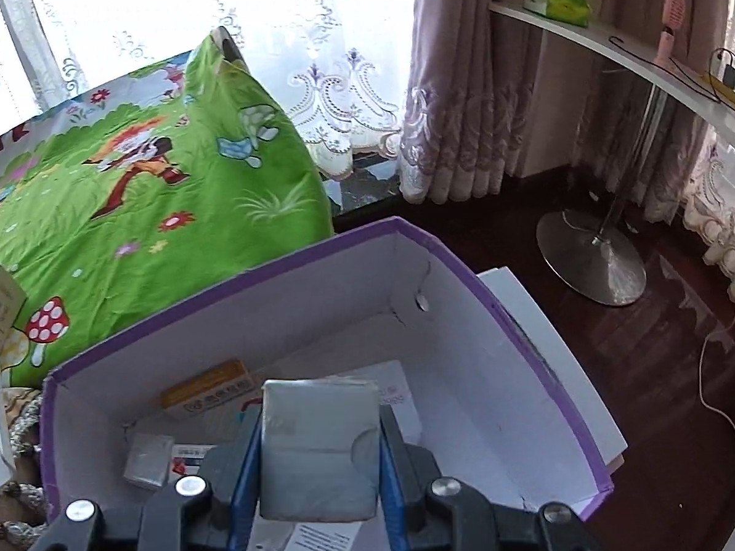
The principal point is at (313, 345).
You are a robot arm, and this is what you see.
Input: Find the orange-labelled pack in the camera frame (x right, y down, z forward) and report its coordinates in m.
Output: [-0.095, 0.063, 0.301]
